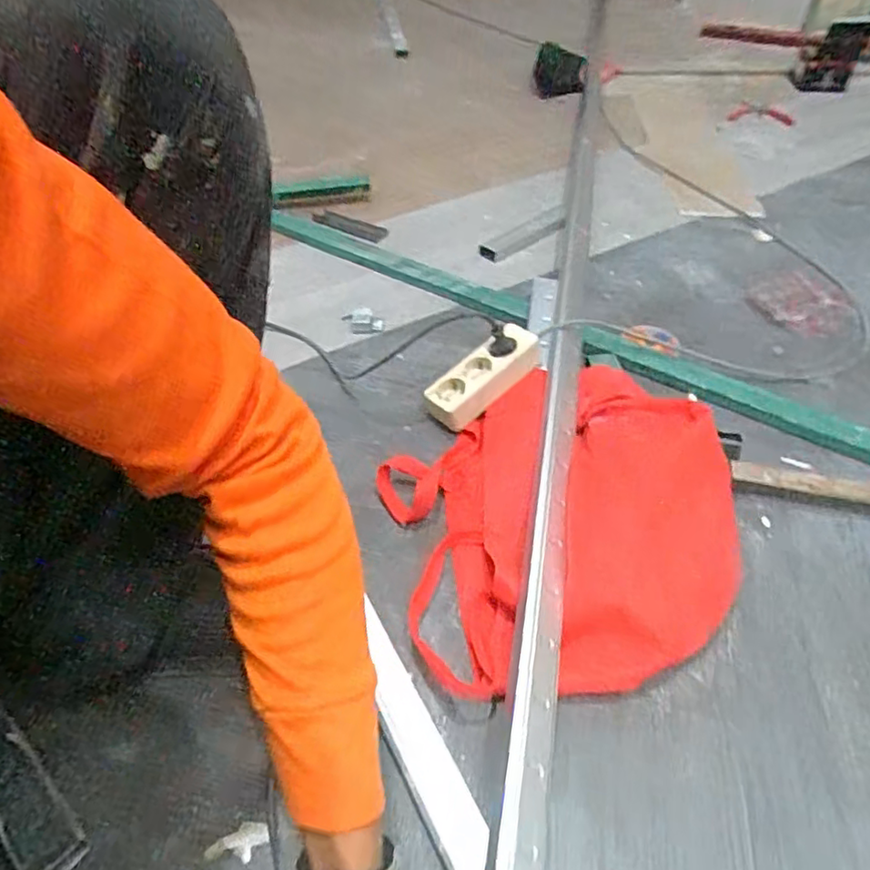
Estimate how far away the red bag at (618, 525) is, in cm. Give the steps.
Edge pixels: (379, 496), (734, 499)
True size ≈ 36.8 cm
Apparent size = √((734 - 379)² + (499 - 496)²) = 355 px
Focal length ≈ 610 px
Distance from the camera = focal length · true size / apparent size = 610 · 36.8 / 355 = 63.2 cm
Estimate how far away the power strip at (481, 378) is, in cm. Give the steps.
Edge pixels: (434, 418), (535, 334)
True size ≈ 16.5 cm
Apparent size = √((535 - 434)² + (418 - 334)²) = 131 px
Distance from the camera = focal length · true size / apparent size = 610 · 16.5 / 131 = 76.8 cm
